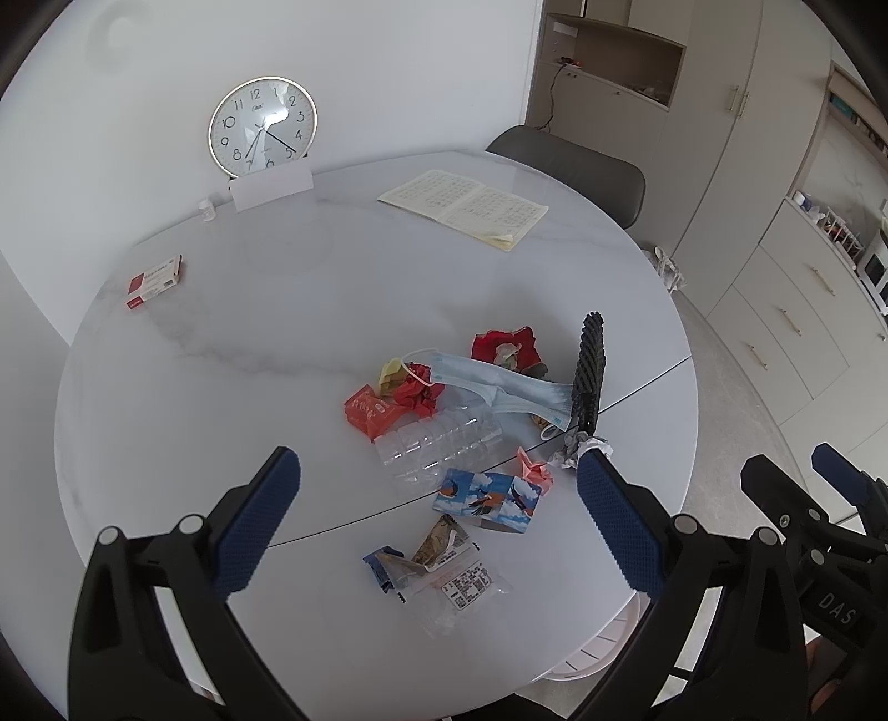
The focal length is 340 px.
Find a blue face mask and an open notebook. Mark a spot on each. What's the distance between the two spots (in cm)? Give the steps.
Blue face mask: pixel (499, 383), depth ≈ 37.0 cm
Open notebook: pixel (463, 207), depth ≈ 64.2 cm
Gap across the image ≈ 33.4 cm
Depth gap = 64.2 - 37.0 = 27.2 cm
Distance = sqrt(gap across the image^2 + depth gap^2) = sqrt(33.4^2 + 27.2^2) = 43.1 cm
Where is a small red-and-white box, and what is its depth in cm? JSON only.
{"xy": [155, 280], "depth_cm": 48.8}
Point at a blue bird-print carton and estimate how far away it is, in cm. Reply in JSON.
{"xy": [488, 499], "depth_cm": 30.1}
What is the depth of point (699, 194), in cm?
125.0
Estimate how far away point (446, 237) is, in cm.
58.1
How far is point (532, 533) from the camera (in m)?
0.317
